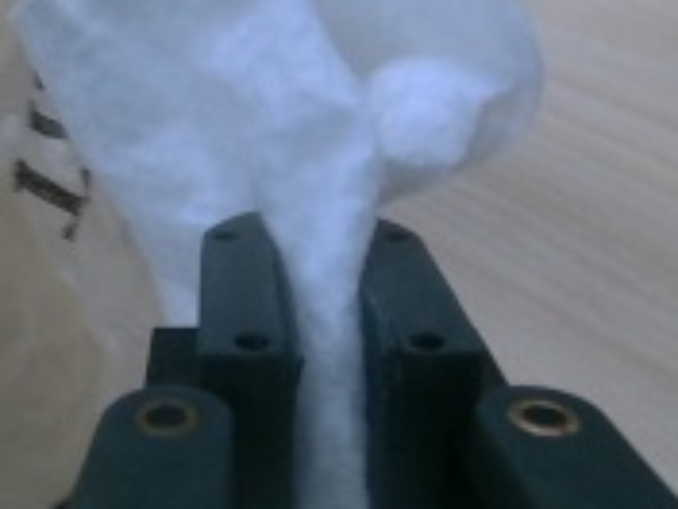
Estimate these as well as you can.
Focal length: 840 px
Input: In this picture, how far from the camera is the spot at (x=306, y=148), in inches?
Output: Approximately 4.1 inches.
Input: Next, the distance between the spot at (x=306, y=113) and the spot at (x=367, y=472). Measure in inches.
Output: Approximately 1.7 inches.
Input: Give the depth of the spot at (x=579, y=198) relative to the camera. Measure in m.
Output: Approximately 0.267 metres.
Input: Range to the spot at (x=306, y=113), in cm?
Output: Approximately 10.4 centimetres.
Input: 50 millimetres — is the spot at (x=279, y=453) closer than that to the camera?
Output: No.
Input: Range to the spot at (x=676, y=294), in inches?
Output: Approximately 9.6 inches.
